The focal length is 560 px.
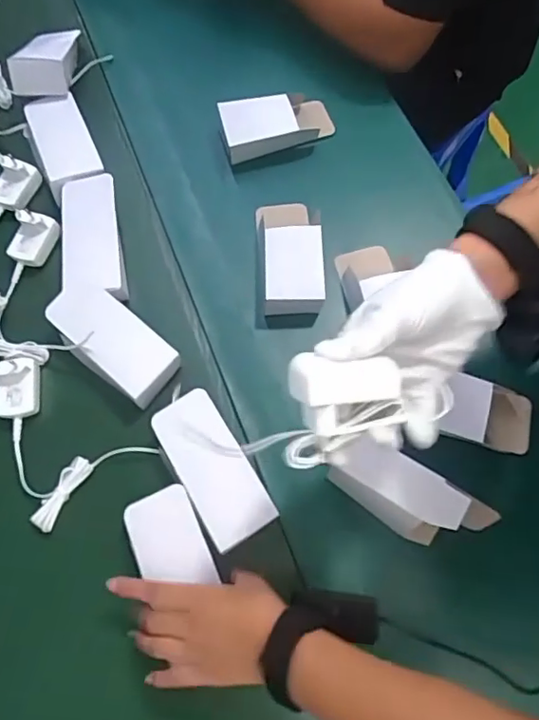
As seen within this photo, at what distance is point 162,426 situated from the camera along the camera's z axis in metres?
0.555

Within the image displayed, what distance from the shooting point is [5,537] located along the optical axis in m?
0.548

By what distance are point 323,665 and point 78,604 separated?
263 millimetres

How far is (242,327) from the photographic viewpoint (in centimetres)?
63.5

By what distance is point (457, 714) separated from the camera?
345mm

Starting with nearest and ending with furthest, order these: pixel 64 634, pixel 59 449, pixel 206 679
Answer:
1. pixel 206 679
2. pixel 64 634
3. pixel 59 449

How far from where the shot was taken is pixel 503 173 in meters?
1.553

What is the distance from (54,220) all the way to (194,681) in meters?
0.496

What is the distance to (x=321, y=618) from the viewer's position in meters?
0.435

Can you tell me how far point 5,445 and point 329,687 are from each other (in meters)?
0.383

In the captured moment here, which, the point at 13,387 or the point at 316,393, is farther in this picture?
the point at 13,387

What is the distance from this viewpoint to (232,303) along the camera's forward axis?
0.646 meters

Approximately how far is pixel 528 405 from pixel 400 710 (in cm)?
34.6

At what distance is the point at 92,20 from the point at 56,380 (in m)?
0.567

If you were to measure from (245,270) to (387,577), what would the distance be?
36.2 cm

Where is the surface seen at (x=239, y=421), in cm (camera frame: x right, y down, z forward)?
(-3.2, 6.3, 59.5)

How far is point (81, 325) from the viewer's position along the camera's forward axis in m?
0.585

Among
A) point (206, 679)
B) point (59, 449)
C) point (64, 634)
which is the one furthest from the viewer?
point (59, 449)

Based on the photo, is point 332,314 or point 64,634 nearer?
point 64,634

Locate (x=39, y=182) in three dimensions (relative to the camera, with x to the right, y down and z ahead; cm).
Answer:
(-29.2, -22.5, 69.2)

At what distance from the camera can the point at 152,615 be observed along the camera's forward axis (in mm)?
487

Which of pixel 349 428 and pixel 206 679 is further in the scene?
pixel 206 679

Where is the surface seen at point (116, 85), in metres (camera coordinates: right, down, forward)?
(-0.211, -0.378, 0.741)
